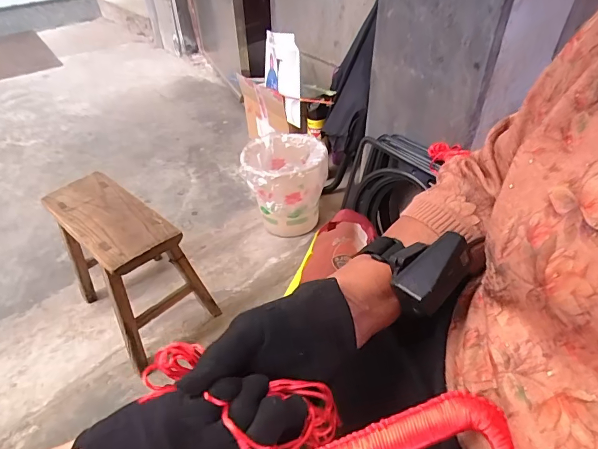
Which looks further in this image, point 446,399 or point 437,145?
point 437,145

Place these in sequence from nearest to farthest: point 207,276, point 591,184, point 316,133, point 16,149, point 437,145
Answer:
point 591,184, point 437,145, point 207,276, point 316,133, point 16,149

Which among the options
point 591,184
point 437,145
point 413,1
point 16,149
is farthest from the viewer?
point 16,149

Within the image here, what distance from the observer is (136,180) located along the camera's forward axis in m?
1.371

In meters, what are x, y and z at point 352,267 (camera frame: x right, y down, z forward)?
(0.045, 0.036, 0.333)

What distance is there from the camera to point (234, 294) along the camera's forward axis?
99.6cm

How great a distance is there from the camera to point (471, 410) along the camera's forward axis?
0.249 m

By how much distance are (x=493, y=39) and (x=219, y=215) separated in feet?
2.787

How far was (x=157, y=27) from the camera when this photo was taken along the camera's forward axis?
2066mm

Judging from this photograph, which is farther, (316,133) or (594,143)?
(316,133)

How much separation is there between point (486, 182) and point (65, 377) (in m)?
0.884

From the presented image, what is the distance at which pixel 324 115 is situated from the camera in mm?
1161

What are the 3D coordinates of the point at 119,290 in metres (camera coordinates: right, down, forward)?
(-0.341, 0.126, 0.748)

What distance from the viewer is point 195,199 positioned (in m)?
1.277

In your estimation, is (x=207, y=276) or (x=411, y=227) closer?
(x=411, y=227)

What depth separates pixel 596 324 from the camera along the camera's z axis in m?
0.183

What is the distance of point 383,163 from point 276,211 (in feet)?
0.986

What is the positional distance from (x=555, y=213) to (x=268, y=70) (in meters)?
1.195

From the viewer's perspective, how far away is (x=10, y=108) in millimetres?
1761

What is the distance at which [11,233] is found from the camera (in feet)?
3.869

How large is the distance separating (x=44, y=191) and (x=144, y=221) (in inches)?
32.05

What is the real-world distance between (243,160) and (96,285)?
1.626ft

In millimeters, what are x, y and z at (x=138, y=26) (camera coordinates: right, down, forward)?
(-914, -1129, 2241)
